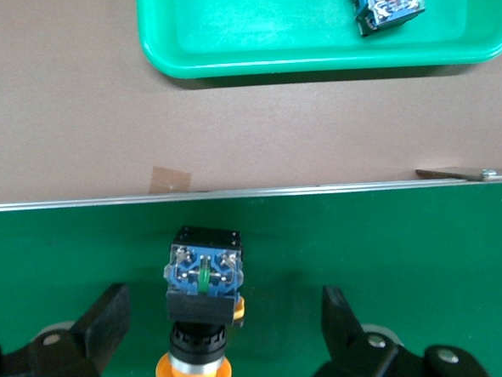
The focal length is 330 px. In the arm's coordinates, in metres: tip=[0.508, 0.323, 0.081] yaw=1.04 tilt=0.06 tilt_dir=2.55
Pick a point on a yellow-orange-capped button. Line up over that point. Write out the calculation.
Yellow-orange-capped button: pixel (200, 296)
Where the gripper would land: (228, 294)
Gap right in the picture ≈ -0.010 m
Gap up in the picture ≈ 0.011 m
Picture right, in the arm's axes = (cos(yaw), sin(yaw)) = (cos(1.04), sin(1.04)) = (0.506, 0.862)
Picture up, in the arm's axes = (-sin(yaw), cos(yaw)) = (-0.862, 0.506)
Move = gap right × picture right + gap up × picture up = -0.010 × (0.506, 0.862) + 0.011 × (-0.862, 0.506) = (-0.015, -0.003) m
Goal = tip + move = (0.508, 0.323) + (-0.015, -0.003) = (0.493, 0.320) m
Distance to move = √((-0.015)² + (-0.003)²) = 0.015 m
Lined up to begin with (within 0.02 m)? 0.015 < 0.02, so yes
